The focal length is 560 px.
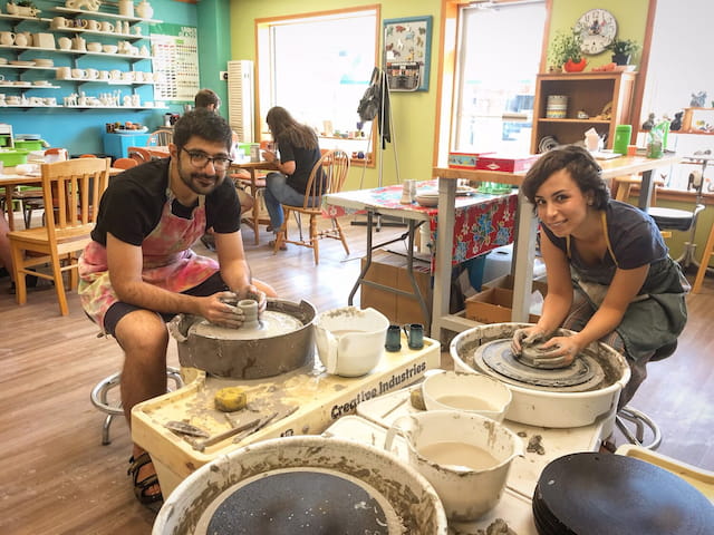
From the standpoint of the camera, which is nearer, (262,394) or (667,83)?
(262,394)

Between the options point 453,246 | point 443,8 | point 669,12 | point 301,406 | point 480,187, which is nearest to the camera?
point 301,406

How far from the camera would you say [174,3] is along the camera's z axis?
7.16m

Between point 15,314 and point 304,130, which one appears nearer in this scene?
point 15,314

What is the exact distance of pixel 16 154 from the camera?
3855mm

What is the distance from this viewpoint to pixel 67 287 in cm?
368

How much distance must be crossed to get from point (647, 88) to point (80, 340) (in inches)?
174

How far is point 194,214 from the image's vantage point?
1.86 metres

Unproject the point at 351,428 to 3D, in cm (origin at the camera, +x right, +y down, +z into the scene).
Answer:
(-1, 31, 107)

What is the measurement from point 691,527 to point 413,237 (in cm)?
221

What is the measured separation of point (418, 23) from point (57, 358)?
181 inches

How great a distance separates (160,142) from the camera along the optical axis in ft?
23.0

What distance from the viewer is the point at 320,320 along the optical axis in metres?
1.39

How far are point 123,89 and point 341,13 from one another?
2.86 metres

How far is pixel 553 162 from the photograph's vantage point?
4.78ft

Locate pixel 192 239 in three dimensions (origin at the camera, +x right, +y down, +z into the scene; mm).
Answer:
(-568, -98, 1936)

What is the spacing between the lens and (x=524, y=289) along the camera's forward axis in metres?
2.46

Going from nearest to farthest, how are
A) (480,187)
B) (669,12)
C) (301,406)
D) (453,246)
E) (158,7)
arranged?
(301,406)
(453,246)
(480,187)
(669,12)
(158,7)

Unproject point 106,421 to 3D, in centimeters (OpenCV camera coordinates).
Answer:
(-91, 56, 203)

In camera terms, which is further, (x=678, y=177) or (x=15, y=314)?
(x=678, y=177)

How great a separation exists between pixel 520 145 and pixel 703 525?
5.16m

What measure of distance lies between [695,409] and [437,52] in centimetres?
428

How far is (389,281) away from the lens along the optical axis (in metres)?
3.14
